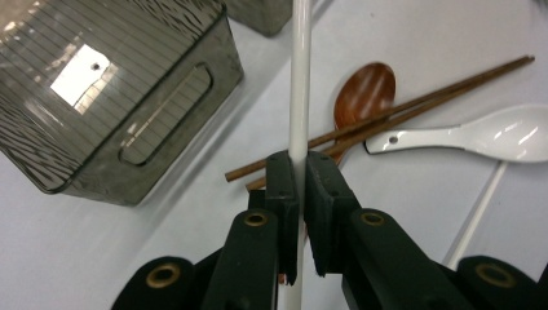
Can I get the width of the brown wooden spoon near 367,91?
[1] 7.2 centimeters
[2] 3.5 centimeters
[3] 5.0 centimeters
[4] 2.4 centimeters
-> 3
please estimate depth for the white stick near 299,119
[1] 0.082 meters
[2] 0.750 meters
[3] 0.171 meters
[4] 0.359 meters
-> 1
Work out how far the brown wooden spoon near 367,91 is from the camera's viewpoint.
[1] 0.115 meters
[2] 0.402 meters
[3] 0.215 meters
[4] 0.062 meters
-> 3
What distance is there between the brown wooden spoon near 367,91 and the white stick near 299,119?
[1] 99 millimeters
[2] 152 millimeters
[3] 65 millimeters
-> 2
